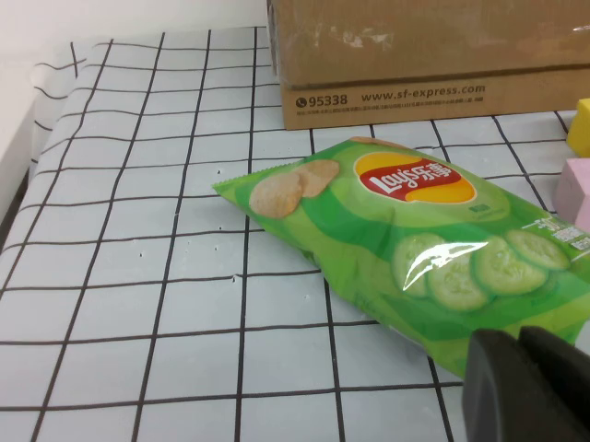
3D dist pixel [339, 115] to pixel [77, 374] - 27.9 cm
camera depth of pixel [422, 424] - 26.4 cm
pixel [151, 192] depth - 41.4 cm
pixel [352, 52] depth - 41.6 cm
